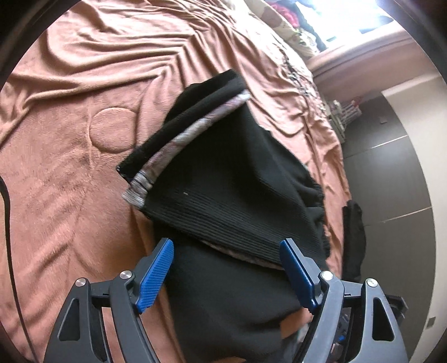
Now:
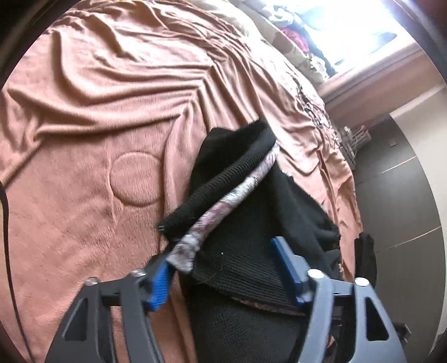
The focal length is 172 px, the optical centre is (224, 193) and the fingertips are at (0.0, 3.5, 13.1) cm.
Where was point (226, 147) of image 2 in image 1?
[193, 97]
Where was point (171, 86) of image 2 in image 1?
[151, 52]
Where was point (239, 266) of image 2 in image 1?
[206, 207]
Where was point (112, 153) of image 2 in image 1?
[92, 110]
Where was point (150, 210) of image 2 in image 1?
[125, 155]
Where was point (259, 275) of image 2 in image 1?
[228, 219]
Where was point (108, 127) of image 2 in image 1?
[89, 87]
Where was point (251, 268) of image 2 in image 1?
[219, 211]
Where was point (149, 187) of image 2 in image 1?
[124, 135]
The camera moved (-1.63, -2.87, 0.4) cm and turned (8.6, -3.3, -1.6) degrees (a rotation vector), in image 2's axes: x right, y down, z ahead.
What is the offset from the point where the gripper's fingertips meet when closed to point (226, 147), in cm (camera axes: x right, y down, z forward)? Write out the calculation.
Match in image 1: (193, 97)
Lens distortion: too large to triangulate
Estimated depth ≈ 15.9 cm
Right of the camera = (x - centre x) * depth / focal length = (226 - 224) * 15.9 / 172 = 0.2 cm
Down from the camera = (y - centre y) * depth / focal length = (147 - 193) * 15.9 / 172 = -4.3 cm
From the fingertips = (right, down, depth) - fingertips = (0.2, -4.3, 15.9) - (0.0, 3.5, 13.1) = (0.2, -7.8, 2.8) cm
Between the fingers? no
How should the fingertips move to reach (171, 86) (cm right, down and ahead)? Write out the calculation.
Match in image 1: (151, 52)
Lens distortion: too large to triangulate
Estimated depth ≈ 19.3 cm
Right of the camera ≈ -7.1 cm
Down from the camera ≈ -14.6 cm
From the fingertips = (right, down, depth) - fingertips = (-7.1, -14.6, 19.3) - (0.0, 3.5, 13.1) = (-7.1, -18.1, 6.2) cm
Between the fingers? no
